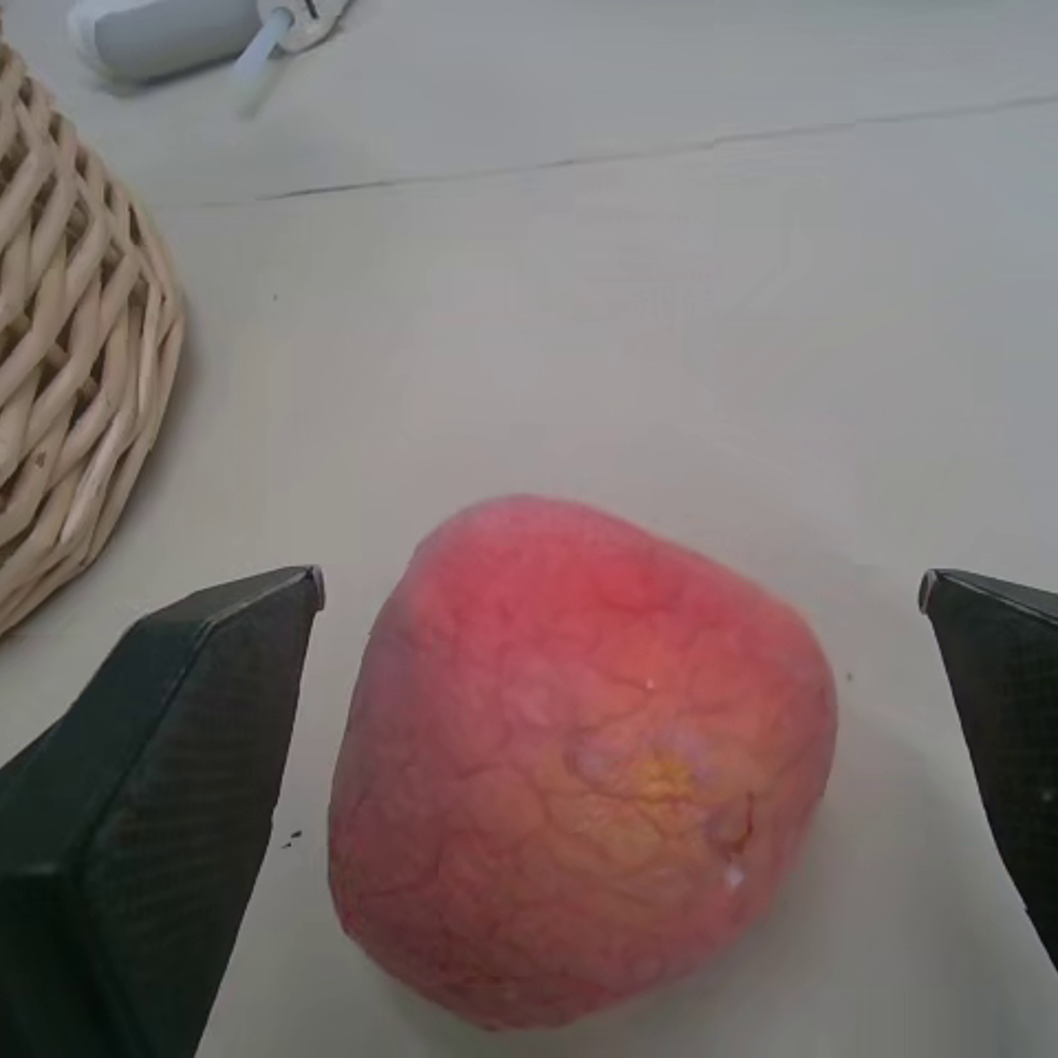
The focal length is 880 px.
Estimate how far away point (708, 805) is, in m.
0.084
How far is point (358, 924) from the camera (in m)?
0.091
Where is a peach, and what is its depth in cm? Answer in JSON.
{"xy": [585, 761], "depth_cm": 8.2}
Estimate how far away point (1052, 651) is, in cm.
7.6
